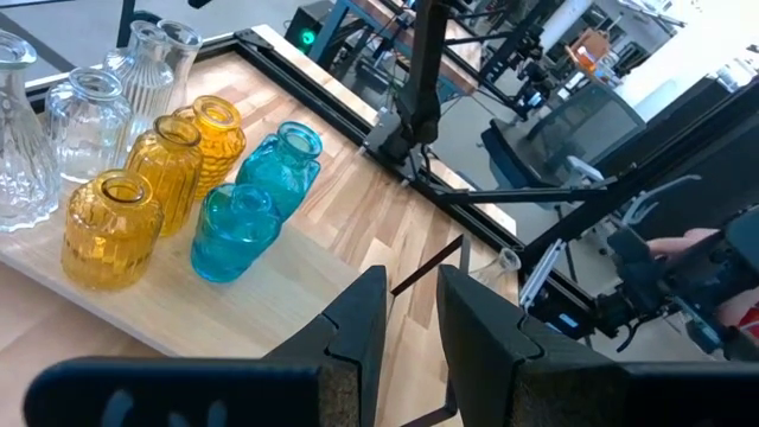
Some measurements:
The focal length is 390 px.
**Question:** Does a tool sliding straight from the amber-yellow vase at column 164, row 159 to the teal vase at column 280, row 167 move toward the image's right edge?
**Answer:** yes

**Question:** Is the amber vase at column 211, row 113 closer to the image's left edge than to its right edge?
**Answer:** yes

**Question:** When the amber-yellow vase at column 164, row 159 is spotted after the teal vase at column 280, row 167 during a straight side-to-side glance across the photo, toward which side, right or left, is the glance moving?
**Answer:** left

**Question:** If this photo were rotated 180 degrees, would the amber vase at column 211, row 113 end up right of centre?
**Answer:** yes

